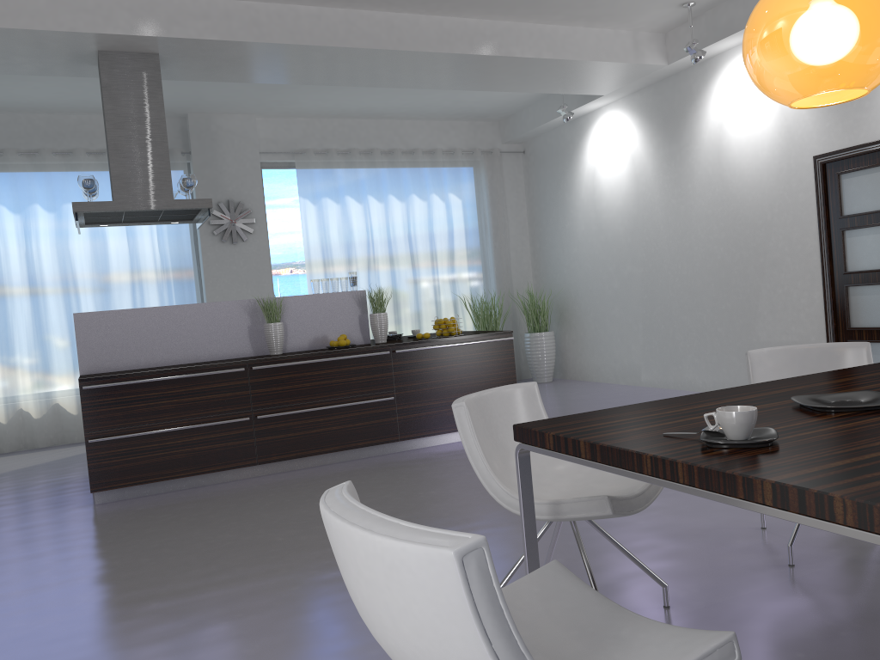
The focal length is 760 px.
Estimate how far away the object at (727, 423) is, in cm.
160.8
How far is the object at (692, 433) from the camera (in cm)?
170.2
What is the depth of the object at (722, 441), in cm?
160.8
